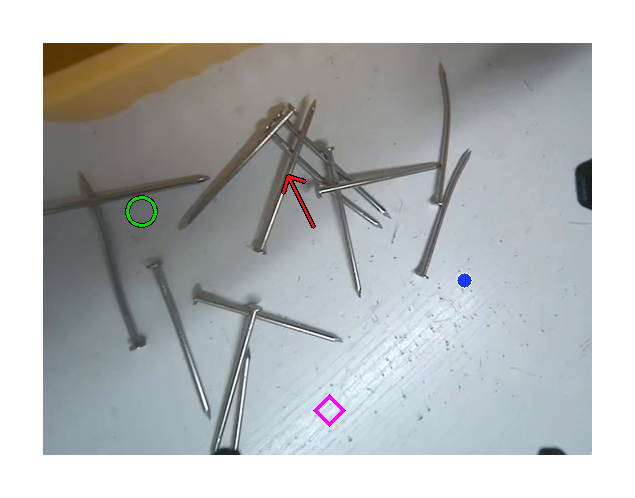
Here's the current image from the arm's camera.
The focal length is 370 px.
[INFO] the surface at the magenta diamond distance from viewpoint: 20.1cm.
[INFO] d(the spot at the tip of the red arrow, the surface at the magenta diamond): 11.7cm.
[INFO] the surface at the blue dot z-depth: 20.7cm.
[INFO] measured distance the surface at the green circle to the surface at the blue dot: 16.7cm.
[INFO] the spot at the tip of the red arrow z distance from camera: 19.1cm.
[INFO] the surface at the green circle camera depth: 18.6cm.
